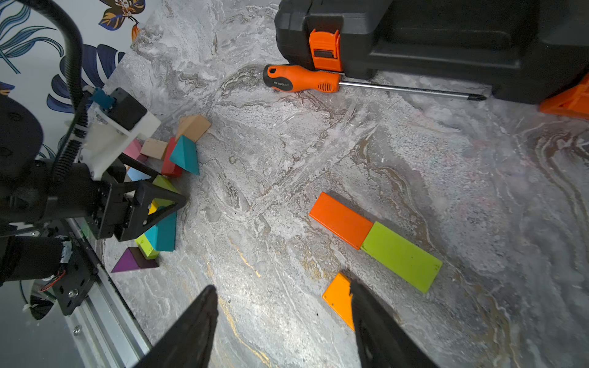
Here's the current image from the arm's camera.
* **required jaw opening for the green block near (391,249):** 2.9cm
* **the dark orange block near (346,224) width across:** 2.8cm
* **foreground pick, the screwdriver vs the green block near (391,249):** the green block
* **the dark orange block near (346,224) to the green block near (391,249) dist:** 4.5cm
